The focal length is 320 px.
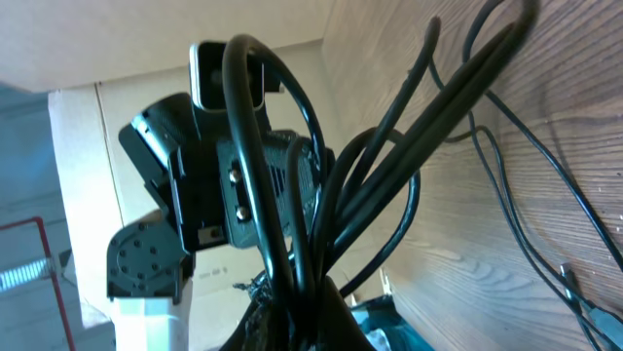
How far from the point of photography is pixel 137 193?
862 millimetres

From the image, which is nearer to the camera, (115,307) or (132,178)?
(115,307)

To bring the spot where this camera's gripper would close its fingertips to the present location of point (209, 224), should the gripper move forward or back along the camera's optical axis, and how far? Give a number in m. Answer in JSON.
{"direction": "forward", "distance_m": 0.098}

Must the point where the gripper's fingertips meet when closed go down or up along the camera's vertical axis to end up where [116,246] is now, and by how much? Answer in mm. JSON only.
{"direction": "down", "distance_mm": 23}

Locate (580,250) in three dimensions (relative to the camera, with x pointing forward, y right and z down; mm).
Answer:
(267, 232, 65)

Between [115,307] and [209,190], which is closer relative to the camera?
[209,190]

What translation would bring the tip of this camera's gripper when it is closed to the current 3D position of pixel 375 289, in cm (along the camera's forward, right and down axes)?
(80.8, 19.0, 29.5)

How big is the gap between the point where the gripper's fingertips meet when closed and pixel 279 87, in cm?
15.7

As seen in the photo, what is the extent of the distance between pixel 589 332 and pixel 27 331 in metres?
3.480

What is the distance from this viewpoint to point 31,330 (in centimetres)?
248.2

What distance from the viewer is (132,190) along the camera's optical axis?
862 millimetres

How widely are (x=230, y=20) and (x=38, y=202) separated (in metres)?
3.156

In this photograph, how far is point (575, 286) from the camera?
11.07 inches

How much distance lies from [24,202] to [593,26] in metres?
3.745

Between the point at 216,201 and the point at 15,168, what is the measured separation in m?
3.640

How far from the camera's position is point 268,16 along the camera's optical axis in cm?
68.3

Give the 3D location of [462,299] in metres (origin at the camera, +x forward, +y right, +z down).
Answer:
(0.493, 0.242, 0.198)

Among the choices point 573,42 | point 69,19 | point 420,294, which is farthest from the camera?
point 420,294

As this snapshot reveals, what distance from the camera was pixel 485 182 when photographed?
14.38 inches

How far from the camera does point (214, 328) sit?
850mm

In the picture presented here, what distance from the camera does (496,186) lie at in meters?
0.346

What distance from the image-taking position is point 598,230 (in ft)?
0.806

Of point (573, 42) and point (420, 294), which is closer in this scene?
point (573, 42)

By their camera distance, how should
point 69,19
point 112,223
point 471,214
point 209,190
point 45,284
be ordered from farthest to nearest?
point 45,284 → point 112,223 → point 69,19 → point 471,214 → point 209,190

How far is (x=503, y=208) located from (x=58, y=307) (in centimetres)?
327.9

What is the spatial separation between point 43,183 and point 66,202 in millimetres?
2638

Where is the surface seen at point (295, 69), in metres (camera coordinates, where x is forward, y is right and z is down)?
(0.929, -0.040, -0.305)
